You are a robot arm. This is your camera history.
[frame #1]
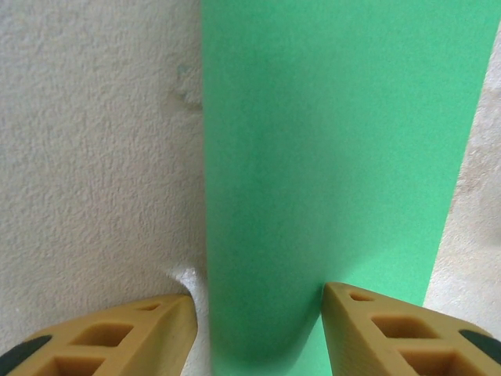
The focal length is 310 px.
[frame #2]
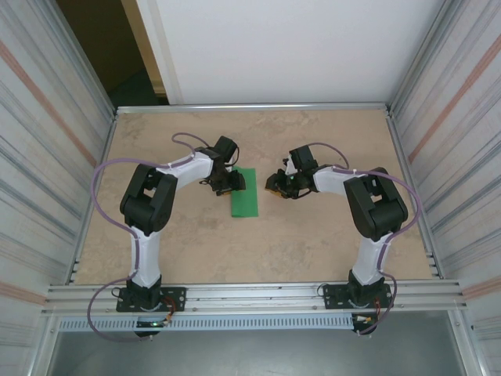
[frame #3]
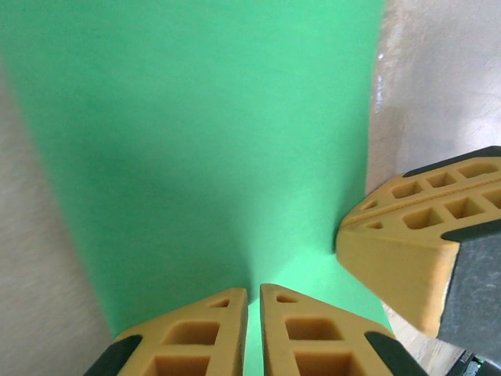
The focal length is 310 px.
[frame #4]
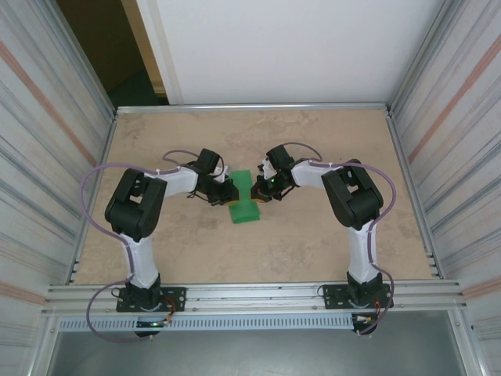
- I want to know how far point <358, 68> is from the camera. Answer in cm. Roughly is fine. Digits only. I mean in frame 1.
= 7
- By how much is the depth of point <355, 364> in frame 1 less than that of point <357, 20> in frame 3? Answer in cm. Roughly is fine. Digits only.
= 2
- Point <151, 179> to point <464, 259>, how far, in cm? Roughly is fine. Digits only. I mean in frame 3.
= 8
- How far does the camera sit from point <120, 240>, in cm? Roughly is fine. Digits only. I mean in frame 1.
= 6
